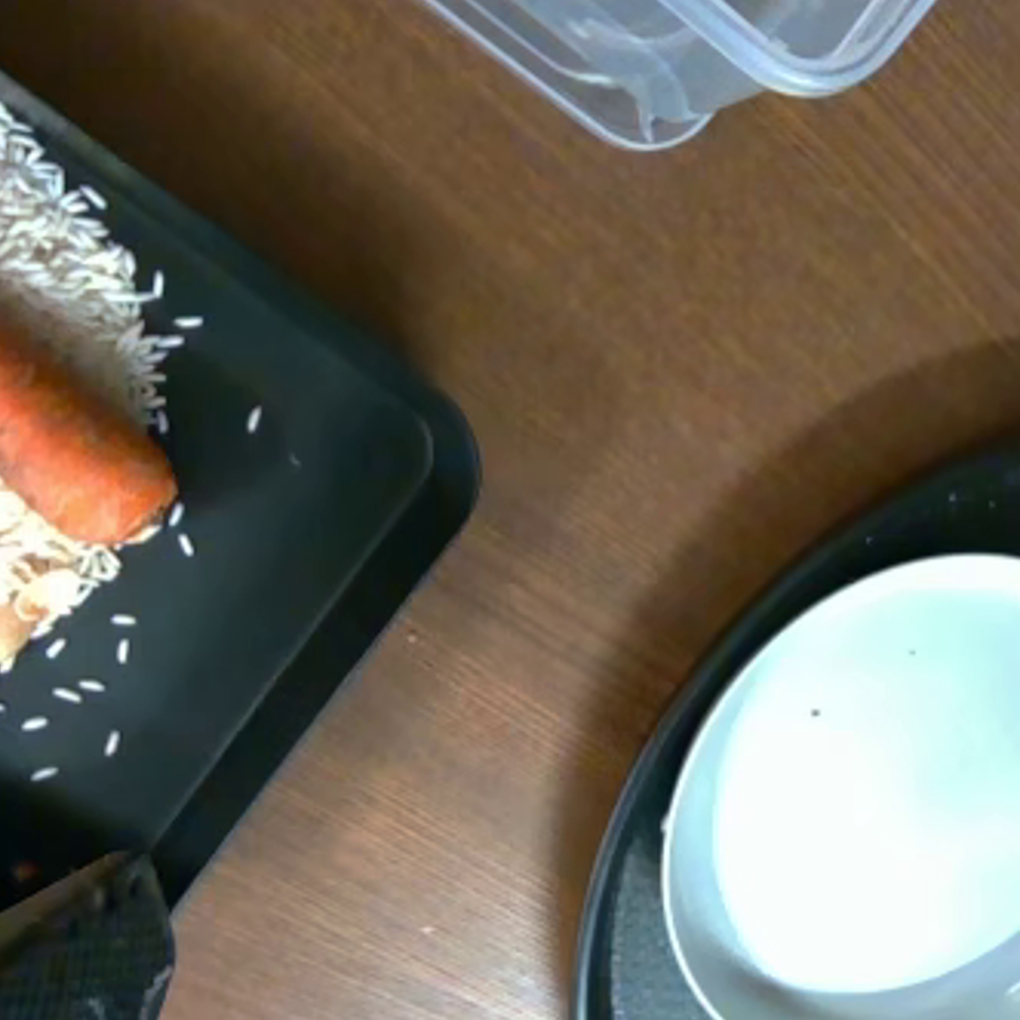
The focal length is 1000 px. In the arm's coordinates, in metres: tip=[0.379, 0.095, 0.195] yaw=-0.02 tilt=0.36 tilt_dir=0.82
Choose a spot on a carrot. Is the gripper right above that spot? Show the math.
Carrot: at (75, 456)
Where the gripper would land: (481, 536)
Gap right in the picture ≈ -0.095 m
Gap up in the picture ≈ 0.028 m
Picture right, in the arm's axes = (cos(yaw), sin(yaw)) = (cos(-0.02), sin(-0.02)) = (1.000, -0.020)
Picture up, in the arm's axes = (-sin(yaw), cos(yaw)) = (0.020, 1.000)
Move = gap right · picture right + gap up · picture up = -0.095 · (1.000, -0.020) + 0.028 · (0.020, 1.000) = (-0.094, 0.030) m
Goal = tip + move = (0.379, 0.095) + (-0.094, 0.030) = (0.285, 0.125) m
Distance to move = √((-0.094)² + 0.030²) = 0.099 m
Lined up (within 0.02 m)? 0.099 ≥ 0.02, so no
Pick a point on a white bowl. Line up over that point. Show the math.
White bowl: at (926, 797)
Where the gripper would land: (481, 536)
Gap right in the picture ≈ 0.149 m
Gap up in the picture ≈ -0.095 m
Picture right, in the arm's axes = (cos(yaw), sin(yaw)) = (cos(-0.02), sin(-0.02)) = (1.000, -0.020)
Picture up, in the arm's axes = (-sin(yaw), cos(yaw)) = (0.020, 1.000)
Move = gap right · picture right + gap up · picture up = 0.149 · (1.000, -0.020) + (-0.095) · (0.020, 1.000) = (0.147, -0.098) m
Goal = tip + move = (0.379, 0.095) + (0.147, -0.098) = (0.526, -0.003) m
Distance to move = √(0.147² + (-0.098)²) = 0.177 m
Lined up before moving (within 0.02 m)? 0.177 ≥ 0.02, so no
